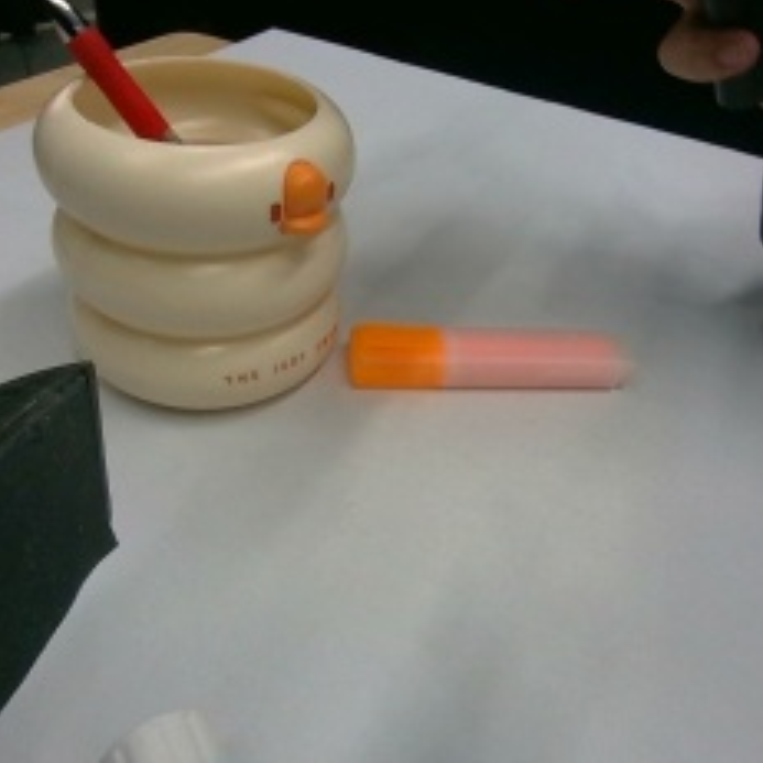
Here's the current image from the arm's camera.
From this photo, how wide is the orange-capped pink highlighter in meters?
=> 0.023m
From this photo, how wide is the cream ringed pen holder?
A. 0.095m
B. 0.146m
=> A. 0.095m
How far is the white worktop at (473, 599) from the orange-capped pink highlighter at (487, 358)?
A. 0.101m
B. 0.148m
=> A. 0.101m
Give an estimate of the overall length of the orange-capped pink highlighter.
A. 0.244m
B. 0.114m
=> B. 0.114m
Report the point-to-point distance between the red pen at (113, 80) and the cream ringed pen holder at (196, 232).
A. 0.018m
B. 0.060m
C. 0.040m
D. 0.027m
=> B. 0.060m
